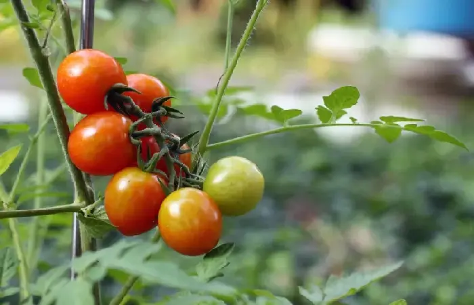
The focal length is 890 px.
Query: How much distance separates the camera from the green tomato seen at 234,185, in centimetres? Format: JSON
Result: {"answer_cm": 40.4}
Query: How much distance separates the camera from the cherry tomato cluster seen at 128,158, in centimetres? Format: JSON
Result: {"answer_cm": 39.8}
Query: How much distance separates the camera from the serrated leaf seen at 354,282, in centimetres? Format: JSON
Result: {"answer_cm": 44.8}
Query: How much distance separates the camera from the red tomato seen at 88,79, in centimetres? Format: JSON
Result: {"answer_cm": 39.0}
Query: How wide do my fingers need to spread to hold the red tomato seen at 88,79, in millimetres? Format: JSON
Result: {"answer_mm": 29}
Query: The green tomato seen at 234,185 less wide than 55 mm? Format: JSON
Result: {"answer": true}
